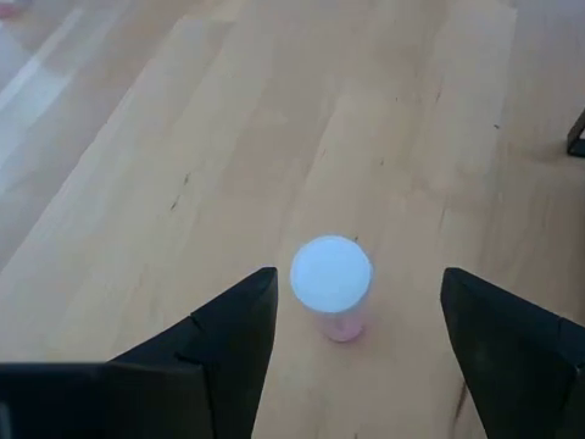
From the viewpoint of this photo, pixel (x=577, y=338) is 0.063 m away.
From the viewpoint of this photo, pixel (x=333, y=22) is 0.276 m away.
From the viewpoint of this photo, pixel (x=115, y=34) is 0.306 m away.
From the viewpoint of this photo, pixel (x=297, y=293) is 0.128 m away.
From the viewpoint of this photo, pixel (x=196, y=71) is 0.274 m away.
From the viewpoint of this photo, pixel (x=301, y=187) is 0.217 m away.
